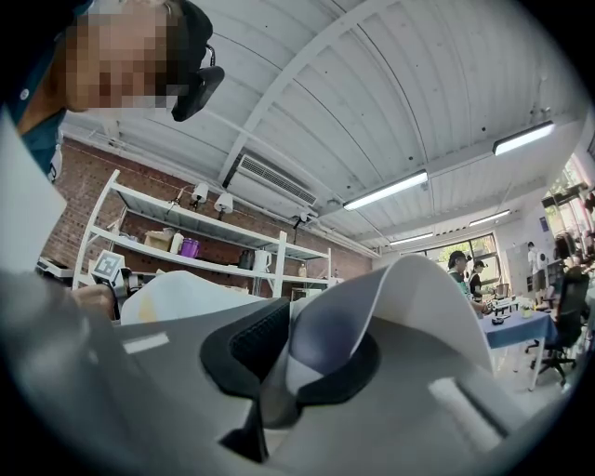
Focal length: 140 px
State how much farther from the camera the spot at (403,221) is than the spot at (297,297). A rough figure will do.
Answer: 0.9 meters
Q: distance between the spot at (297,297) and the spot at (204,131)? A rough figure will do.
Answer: 2.7 meters
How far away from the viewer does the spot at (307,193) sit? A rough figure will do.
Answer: 2.1 meters
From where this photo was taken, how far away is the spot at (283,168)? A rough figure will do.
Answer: 1.9 meters
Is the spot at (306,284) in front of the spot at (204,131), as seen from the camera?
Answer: no
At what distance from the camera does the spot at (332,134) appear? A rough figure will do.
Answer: 1.4 meters
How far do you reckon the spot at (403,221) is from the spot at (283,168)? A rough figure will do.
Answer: 3.1 meters
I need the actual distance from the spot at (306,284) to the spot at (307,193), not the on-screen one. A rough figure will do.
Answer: 1.6 meters
